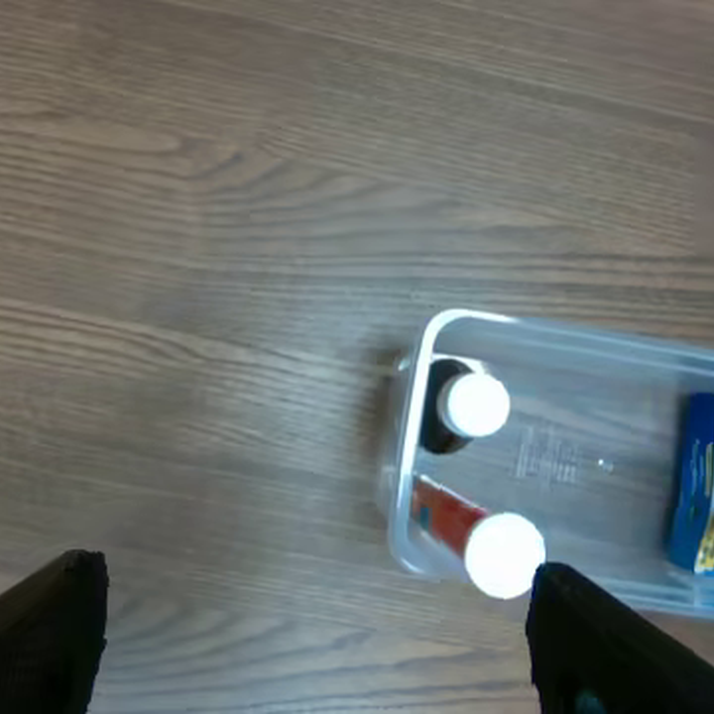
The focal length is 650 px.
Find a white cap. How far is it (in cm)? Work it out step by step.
Pixel: (504, 554)
Endpoints: (484, 592), (522, 516)
Span in the image = √((522 − 484)² + (592 − 516)²) = 85 px
Physical span ≈ 3.5 cm
Depth = focal length × physical span ÷ span in the image = 650 × 3.5 ÷ 85 = 26.8 cm
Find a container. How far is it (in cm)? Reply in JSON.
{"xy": [576, 465], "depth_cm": 41.9}
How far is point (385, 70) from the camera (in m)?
0.427
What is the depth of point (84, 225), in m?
0.397
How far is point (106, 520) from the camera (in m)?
0.385
